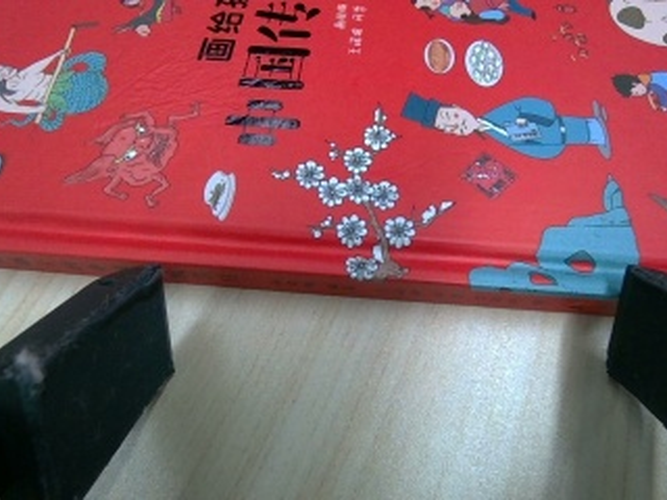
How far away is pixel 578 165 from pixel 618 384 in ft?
0.164

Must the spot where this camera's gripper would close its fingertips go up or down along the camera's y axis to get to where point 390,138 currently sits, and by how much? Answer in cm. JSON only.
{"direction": "up", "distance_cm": 3.5}

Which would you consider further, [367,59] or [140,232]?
[367,59]

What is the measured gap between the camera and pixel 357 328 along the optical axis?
9.9cm

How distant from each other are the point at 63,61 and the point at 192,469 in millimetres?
111

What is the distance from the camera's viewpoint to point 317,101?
0.116m

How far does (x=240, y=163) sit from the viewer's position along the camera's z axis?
0.108 meters

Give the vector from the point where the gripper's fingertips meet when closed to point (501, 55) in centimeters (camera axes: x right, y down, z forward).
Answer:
(3.3, -6.1, 0.9)

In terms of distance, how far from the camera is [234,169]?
107 millimetres

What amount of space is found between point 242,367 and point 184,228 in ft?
0.108

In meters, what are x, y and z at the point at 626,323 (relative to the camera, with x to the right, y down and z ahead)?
(0.053, 0.013, 0.079)

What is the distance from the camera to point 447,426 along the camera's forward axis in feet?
0.294

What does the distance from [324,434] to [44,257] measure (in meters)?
0.073

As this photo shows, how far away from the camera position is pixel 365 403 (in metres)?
0.092

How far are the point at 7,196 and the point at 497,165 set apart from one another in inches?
4.47

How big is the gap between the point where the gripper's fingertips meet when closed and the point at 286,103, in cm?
5.2

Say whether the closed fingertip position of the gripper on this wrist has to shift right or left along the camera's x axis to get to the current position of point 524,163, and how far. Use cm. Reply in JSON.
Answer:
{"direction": "right", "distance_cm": 3.2}

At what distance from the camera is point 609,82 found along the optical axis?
4.61 inches

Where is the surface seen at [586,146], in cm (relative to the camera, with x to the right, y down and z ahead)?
(6.2, -2.5, 10.8)

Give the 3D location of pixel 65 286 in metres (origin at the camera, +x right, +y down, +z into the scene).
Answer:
(-0.059, 0.008, 0.101)

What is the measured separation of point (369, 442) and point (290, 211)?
0.051 metres

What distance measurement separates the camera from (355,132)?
111mm

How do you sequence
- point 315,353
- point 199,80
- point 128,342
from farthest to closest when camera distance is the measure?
1. point 199,80
2. point 315,353
3. point 128,342

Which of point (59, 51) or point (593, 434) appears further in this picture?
point (59, 51)

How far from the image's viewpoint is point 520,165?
106 mm

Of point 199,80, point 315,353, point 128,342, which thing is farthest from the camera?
point 199,80

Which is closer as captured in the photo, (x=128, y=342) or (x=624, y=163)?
(x=128, y=342)
